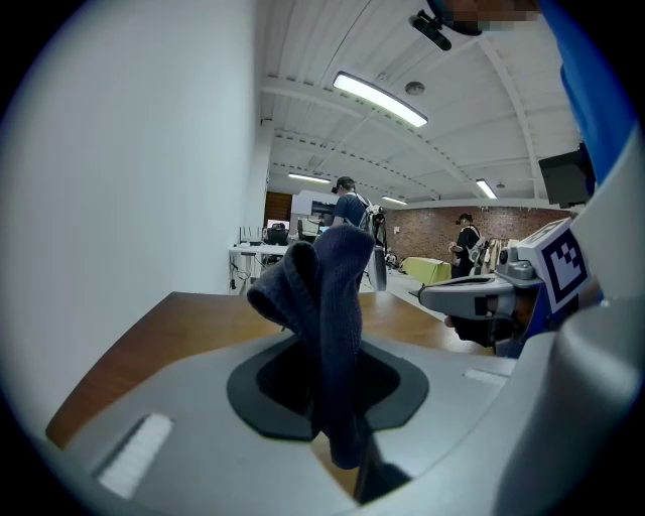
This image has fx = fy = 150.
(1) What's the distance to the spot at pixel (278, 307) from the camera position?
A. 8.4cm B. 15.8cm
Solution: A
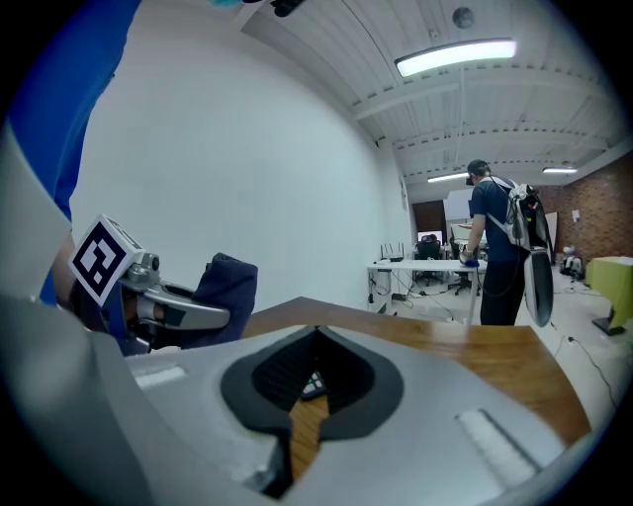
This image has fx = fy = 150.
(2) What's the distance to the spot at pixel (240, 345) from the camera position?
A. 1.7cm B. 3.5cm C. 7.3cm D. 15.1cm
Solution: C
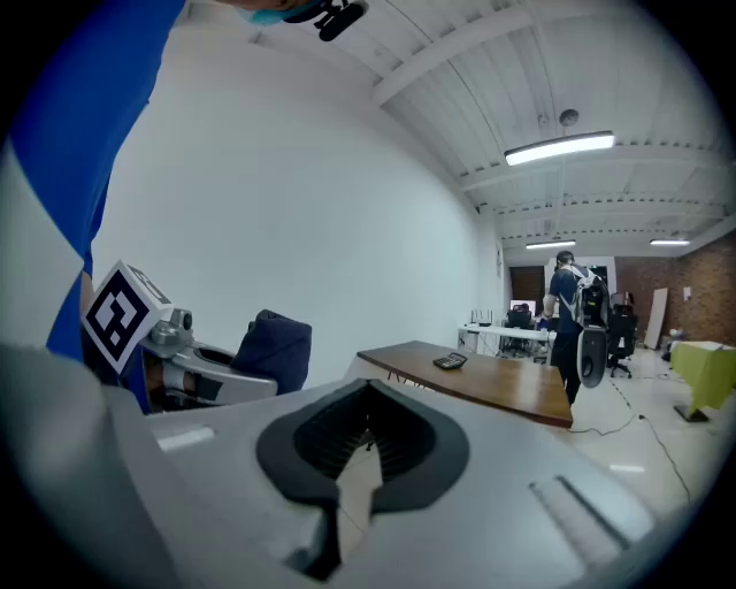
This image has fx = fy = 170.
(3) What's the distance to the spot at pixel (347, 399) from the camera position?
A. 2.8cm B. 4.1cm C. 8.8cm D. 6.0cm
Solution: C
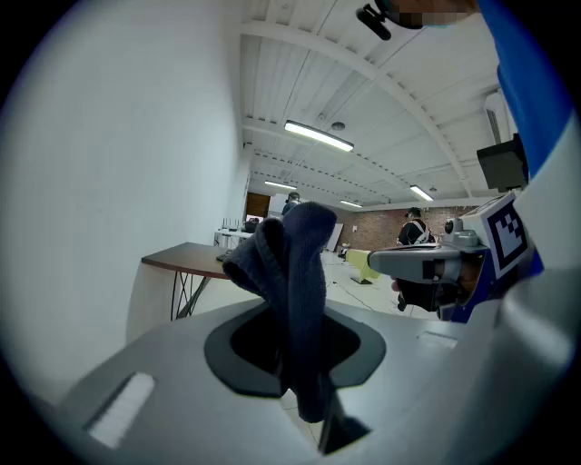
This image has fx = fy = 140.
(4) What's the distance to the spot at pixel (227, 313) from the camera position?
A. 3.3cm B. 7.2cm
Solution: B
